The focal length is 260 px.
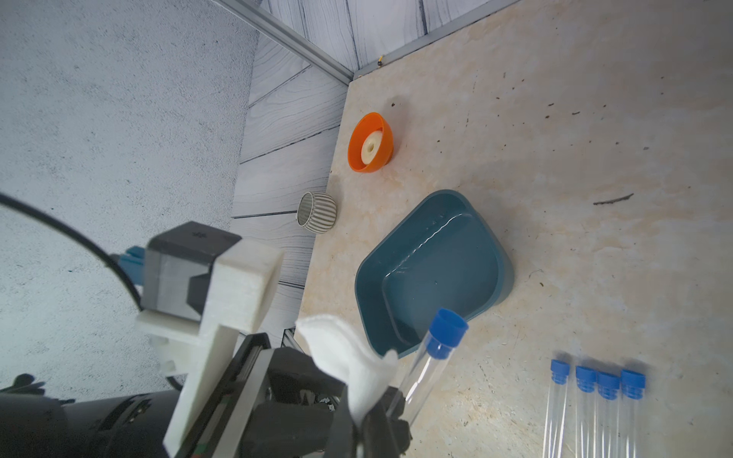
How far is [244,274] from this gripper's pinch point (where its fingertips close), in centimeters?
5.9

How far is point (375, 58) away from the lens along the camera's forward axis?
62.2cm

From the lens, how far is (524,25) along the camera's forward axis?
1.158ft

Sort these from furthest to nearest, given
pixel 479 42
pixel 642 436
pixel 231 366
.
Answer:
pixel 479 42 → pixel 642 436 → pixel 231 366

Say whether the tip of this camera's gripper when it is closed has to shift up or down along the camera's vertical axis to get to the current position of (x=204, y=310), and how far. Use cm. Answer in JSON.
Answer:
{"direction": "up", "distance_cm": 2.8}

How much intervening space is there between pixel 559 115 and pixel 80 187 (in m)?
0.77

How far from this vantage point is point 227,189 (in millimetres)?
607

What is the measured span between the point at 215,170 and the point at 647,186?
0.71 meters

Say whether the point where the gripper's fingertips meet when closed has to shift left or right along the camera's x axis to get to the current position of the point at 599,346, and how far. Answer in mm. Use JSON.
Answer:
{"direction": "right", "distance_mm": 236}

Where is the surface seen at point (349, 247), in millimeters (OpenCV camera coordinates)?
(-29, 9, 593)

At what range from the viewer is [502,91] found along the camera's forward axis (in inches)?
14.38

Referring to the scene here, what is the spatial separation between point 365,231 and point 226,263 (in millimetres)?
469

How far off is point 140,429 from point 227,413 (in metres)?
0.04

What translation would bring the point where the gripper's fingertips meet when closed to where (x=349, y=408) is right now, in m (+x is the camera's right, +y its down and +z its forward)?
(-0.004, -0.003, -0.016)

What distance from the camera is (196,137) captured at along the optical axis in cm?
55.2

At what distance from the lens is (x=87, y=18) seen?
0.43 m

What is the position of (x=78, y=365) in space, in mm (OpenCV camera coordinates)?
(-568, 226, 512)

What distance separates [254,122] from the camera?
0.61 m

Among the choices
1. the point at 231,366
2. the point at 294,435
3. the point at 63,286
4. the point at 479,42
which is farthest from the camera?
the point at 63,286

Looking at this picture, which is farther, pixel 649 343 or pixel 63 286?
pixel 63 286

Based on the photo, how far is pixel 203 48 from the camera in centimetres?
52.9

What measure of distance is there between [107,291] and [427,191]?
25.79 inches

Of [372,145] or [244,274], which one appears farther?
[372,145]

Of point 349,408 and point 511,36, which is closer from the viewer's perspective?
point 349,408

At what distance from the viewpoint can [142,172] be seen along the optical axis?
513 mm

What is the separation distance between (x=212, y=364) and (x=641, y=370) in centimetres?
34.5

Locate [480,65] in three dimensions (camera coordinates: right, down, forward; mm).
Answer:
(184, -257, 397)
